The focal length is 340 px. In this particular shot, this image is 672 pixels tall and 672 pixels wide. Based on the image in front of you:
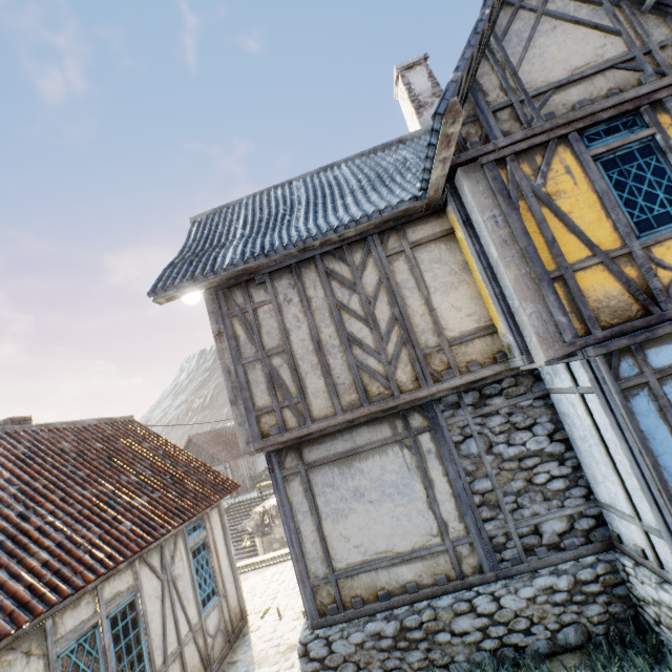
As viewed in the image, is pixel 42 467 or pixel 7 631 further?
pixel 42 467

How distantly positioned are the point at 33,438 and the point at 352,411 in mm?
7374

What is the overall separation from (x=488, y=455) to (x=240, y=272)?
5194 millimetres

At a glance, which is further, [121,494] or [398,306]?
[121,494]

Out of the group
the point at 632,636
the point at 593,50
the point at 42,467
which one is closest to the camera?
the point at 632,636

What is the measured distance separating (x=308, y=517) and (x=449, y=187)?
5921 millimetres

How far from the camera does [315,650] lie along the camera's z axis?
5.25m

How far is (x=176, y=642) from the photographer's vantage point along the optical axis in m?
6.15

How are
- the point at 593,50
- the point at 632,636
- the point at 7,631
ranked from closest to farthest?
the point at 7,631 → the point at 632,636 → the point at 593,50

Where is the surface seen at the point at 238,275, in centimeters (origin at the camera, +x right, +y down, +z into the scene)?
(-170, -106, 589)

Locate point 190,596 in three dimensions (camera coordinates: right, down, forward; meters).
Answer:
(-2.96, 5.31, 6.83)

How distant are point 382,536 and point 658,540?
3603 mm

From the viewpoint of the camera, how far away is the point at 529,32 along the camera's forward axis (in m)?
5.06

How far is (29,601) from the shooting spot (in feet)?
13.9

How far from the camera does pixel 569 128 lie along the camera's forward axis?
187 inches

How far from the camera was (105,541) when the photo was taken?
225 inches

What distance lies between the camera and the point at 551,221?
4.62 m

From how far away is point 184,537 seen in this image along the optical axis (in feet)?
23.6

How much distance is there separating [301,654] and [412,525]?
260cm

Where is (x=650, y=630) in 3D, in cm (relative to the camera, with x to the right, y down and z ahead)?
(416, 390, 445)

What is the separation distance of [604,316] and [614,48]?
400 centimetres

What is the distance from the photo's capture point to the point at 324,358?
5.60 meters

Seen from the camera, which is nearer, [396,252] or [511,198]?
[511,198]
